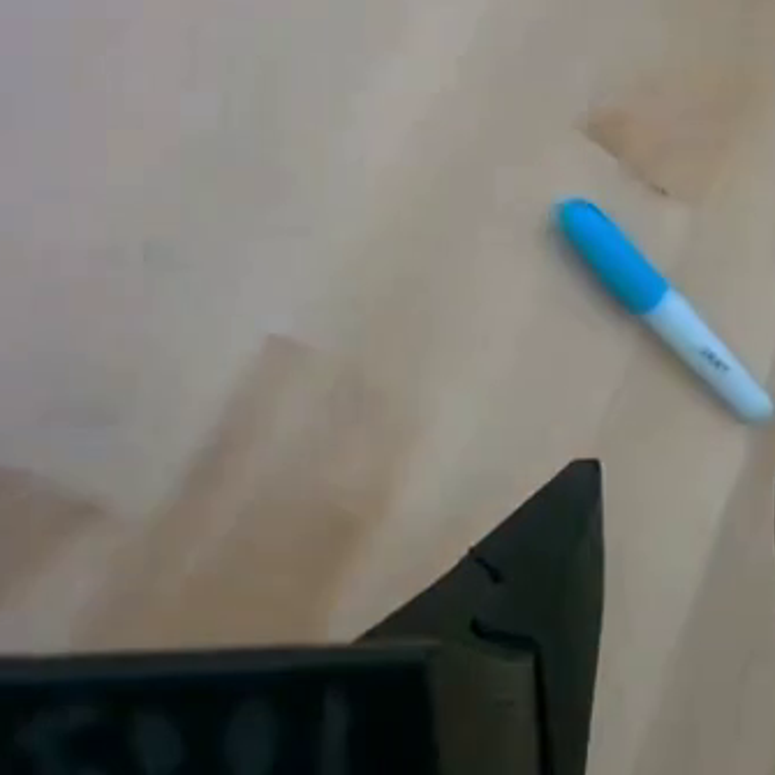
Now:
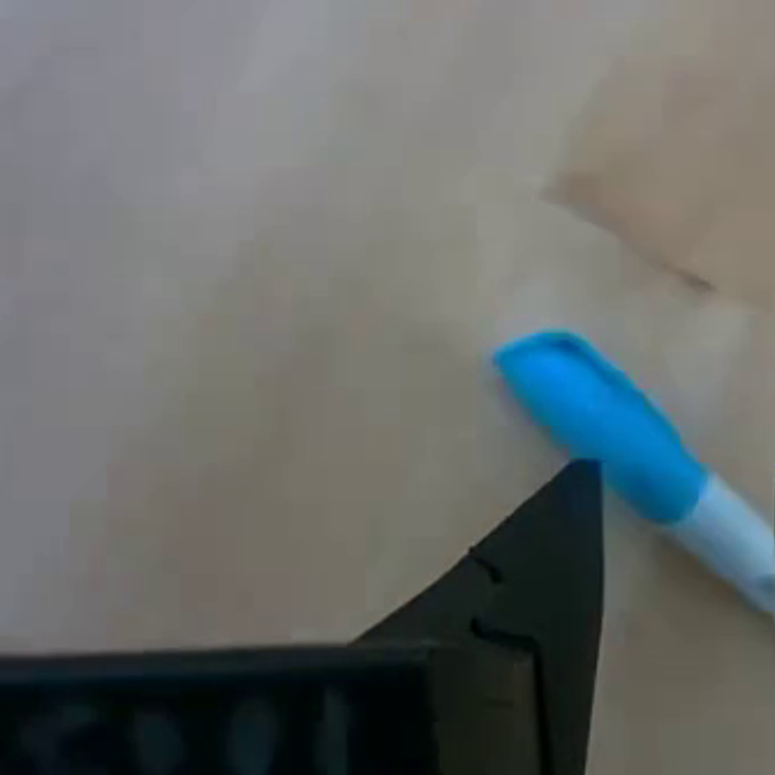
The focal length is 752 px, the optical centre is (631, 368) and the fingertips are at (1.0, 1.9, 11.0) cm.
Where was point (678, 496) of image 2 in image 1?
[653, 296]
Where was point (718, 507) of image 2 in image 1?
[674, 308]
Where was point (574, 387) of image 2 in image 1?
[598, 230]
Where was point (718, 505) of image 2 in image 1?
[674, 306]
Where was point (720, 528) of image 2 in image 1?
[676, 318]
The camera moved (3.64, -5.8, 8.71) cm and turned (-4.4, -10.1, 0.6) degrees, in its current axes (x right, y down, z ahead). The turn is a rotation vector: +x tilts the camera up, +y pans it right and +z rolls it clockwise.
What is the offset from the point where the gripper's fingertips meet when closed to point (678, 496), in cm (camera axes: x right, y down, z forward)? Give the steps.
In image 1: (653, 296)
Lens distortion: small
With the camera's turn undone = (653, 296) rotated by (4.4, 10.1, -0.6) degrees = (788, 234)
Parallax in y = 234 - 496 = -262 px
Pixels from centre = 234 - 368 = -134 px
Depth = (focal length · move down - pixels from centre · move ahead) / parallax = (752 · (-5.8) - (-134) · 8.71) / (-262) = (-4361.6 - (-1167.14)) / (-262) = -3194.46 / (-262) = 12.2 cm
Right of the camera = (x - centre x) · depth / focal length = (678 - 631) · 12.2 / 752 = 0.8 cm
Down from the camera = (y - centre y) · depth / focal length = (496 - 368) · 12.2 / 752 = 2.1 cm
Offset = (right, down, depth) - fingertips = (0.8, 2.1, 12.2) - (1.0, 1.9, 11.0) = (-0.2, 0.2, 1.2) cm
Would closing now pinch that exact spot? maybe
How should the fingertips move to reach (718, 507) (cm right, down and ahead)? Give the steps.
In image 1: (674, 308)
Lens distortion: small
With the camera's turn undone = (674, 308) rotated by (4.4, 10.1, -0.6) degrees = (810, 246)
Parallax in y = 246 - 507 = -261 px
Pixels from centre = 246 - 368 = -122 px
Depth = (focal length · move down - pixels from centre · move ahead) / parallax = (752 · (-5.8) - (-122) · 8.71) / (-261) = (-4361.6 - (-1062.62)) / (-261) = -3298.98 / (-261) = 12.6 cm
Right of the camera = (x - centre x) · depth / focal length = (718 - 631) · 12.6 / 752 = 1.5 cm
Down from the camera = (y - centre y) · depth / focal length = (507 - 368) · 12.6 / 752 = 2.3 cm
Offset = (right, down, depth) - fingertips = (1.5, 2.3, 12.6) - (1.0, 1.9, 11.0) = (0.5, 0.4, 1.6) cm
Would closing now pinch that exact spot? maybe
